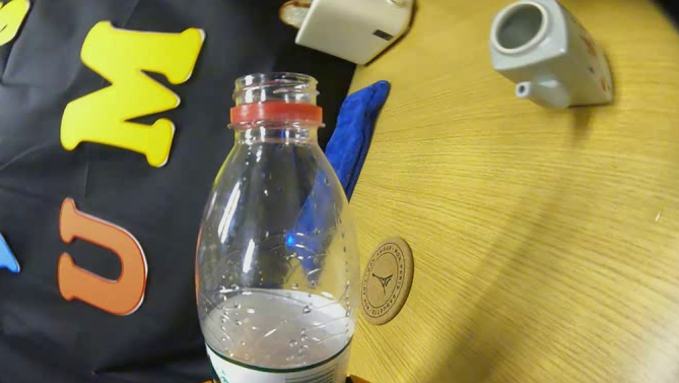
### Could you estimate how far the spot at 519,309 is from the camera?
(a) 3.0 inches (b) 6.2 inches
b

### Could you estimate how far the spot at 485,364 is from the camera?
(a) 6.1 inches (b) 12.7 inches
a

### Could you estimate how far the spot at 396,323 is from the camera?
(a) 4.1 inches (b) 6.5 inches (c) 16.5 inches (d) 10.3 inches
d

